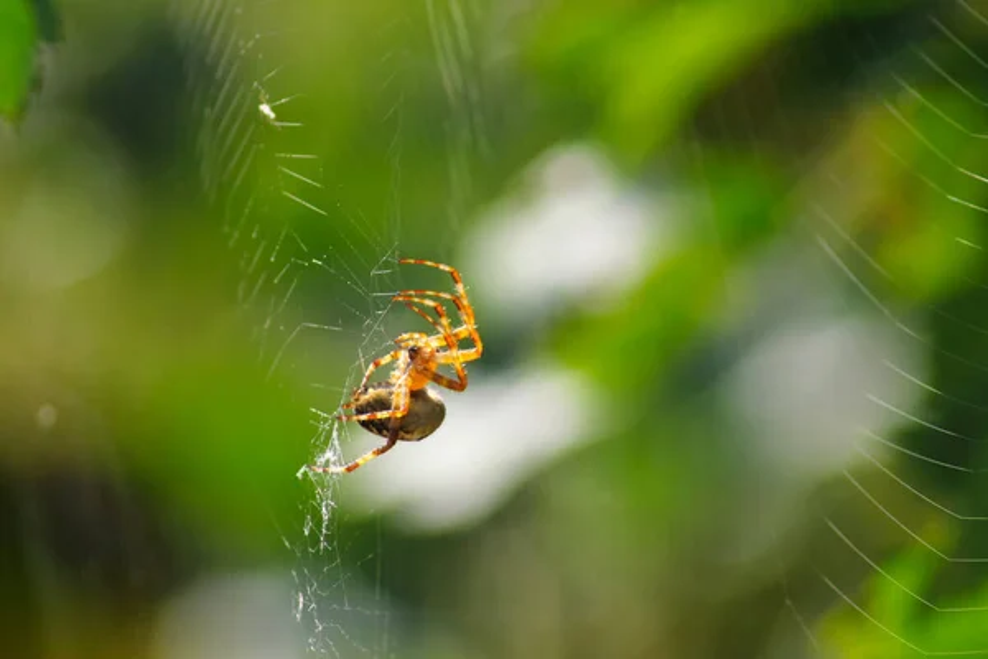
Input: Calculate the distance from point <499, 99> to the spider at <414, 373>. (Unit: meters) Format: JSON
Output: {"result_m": 0.054}
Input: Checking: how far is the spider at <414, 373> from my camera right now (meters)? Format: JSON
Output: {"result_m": 0.181}
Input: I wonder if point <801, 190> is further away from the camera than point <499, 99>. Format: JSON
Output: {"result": false}
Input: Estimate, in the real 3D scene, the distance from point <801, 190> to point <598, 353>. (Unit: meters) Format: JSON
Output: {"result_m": 0.029}
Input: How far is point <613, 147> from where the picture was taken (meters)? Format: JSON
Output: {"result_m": 0.163}
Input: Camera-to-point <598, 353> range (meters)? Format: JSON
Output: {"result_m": 0.155}
